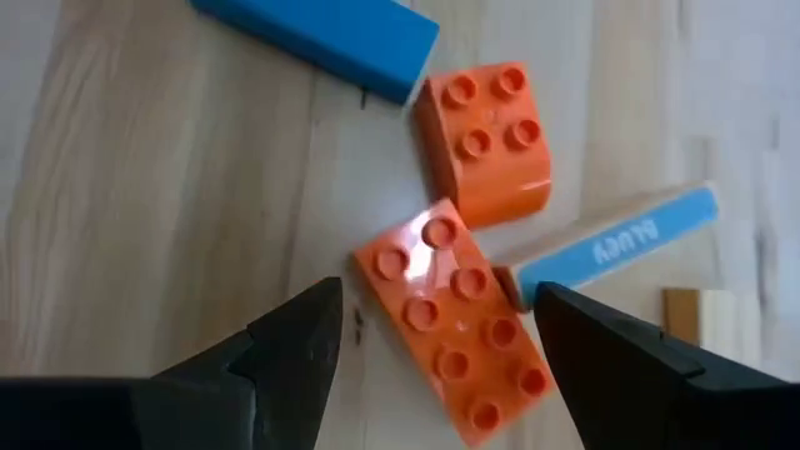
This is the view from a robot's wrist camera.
- Suppose the long orange studded brick near (456, 326) leans over sideways onto the small tan block near (681, 311). Which side of the long orange studded brick near (456, 326) should be propped, right or left, camera's view?
- Right
- Judging by the camera image, is 'the gripper is not to the left of the small tan block near (681, 311)' true or false?
- False
- If the image is revealed gradually from the bottom up, which of the square orange brick near (485, 141) or the long orange studded brick near (456, 326) appears last?
- The square orange brick
